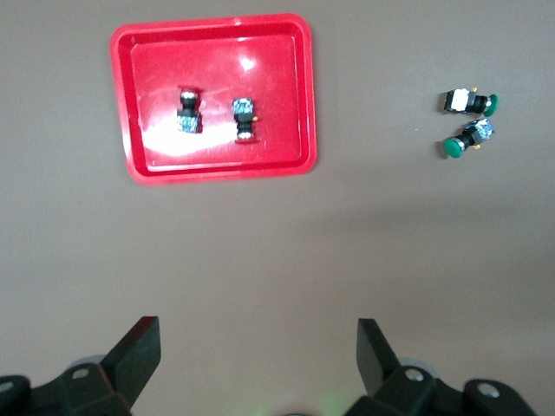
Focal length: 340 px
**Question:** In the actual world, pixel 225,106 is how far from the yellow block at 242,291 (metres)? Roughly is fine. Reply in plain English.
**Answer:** This image doesn't seem to have a yellow block in it.

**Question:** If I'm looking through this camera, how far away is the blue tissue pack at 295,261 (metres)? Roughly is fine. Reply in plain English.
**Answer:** I can't find the blue tissue pack in this picture.

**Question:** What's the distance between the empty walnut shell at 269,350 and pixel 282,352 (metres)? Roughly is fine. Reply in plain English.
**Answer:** This photo doesn't show any empty walnut shell.

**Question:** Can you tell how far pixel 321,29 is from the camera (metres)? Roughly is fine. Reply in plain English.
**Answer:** It's 0.58 metres away.

